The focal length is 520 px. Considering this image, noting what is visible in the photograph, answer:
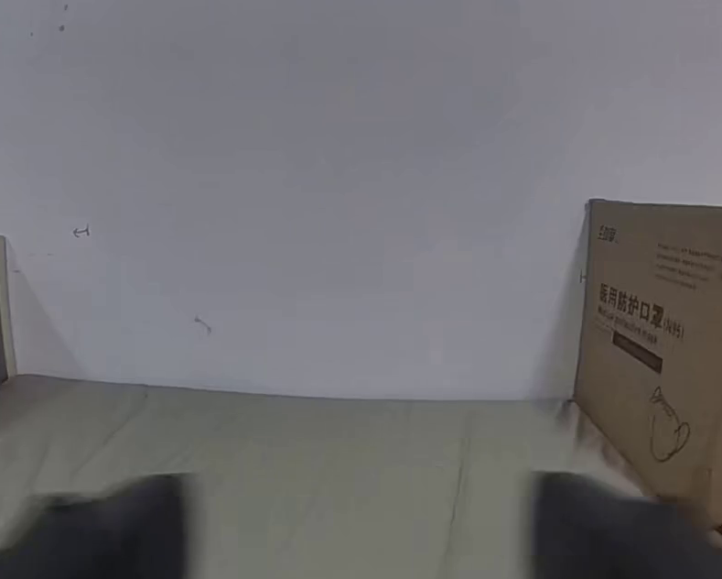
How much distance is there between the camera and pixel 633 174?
1.16 metres

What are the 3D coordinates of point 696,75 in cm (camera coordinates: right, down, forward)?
(88.8, -55.0, 110.7)

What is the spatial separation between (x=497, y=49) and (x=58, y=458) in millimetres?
1272

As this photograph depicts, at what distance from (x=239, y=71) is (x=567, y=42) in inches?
31.27

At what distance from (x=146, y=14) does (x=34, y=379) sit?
3.260 ft

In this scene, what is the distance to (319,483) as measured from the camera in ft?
2.74

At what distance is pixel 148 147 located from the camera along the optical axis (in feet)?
3.77

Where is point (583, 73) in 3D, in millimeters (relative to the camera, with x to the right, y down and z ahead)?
(542, -517, 1115)

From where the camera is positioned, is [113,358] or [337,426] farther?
[113,358]

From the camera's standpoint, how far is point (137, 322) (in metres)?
1.22

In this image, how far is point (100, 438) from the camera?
36.24 inches

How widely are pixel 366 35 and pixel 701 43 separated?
0.90 metres

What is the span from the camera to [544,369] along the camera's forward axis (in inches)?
48.67

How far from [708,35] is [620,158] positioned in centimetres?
47.1

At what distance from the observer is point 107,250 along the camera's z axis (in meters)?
1.19

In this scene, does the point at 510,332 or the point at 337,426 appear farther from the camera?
the point at 510,332

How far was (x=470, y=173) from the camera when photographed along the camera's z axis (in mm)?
1160

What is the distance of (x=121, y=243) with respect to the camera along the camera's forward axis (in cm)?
119.0

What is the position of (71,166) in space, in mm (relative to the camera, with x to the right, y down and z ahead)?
(-731, -304, 1156)

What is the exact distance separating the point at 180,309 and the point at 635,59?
4.251 ft

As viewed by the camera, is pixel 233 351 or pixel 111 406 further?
pixel 233 351
